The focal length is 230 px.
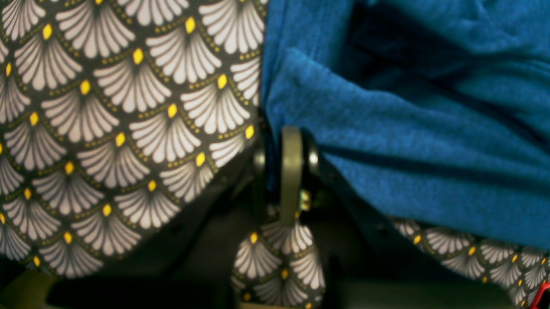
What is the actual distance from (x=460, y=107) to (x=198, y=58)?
0.441 feet

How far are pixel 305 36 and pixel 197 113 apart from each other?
0.062 metres

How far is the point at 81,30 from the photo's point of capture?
0.102 metres

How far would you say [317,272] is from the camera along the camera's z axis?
0.459 feet

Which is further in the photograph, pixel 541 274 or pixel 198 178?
pixel 541 274

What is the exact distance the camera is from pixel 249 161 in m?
0.094

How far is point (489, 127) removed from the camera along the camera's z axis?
12.1 centimetres

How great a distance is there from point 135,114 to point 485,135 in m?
0.178

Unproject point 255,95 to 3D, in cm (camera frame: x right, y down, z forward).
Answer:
(-1.2, -3.0, 11.4)

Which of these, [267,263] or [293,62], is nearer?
[293,62]

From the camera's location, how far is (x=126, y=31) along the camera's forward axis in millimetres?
104

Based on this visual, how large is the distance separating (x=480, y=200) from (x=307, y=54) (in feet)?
0.406

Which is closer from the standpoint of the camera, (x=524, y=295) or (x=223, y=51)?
(x=223, y=51)

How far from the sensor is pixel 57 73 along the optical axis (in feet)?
0.346

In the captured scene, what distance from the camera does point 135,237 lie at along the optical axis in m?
0.126

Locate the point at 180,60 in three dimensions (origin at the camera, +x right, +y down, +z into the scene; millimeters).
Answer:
(-46, -45, 108)

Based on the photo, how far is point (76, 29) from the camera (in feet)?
0.335

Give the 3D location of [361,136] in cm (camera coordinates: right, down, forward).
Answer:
(4.1, -1.0, 11.7)

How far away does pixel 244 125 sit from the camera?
0.384 ft

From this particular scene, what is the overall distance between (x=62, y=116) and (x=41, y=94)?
0.013 m

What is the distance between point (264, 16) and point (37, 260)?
17.5cm
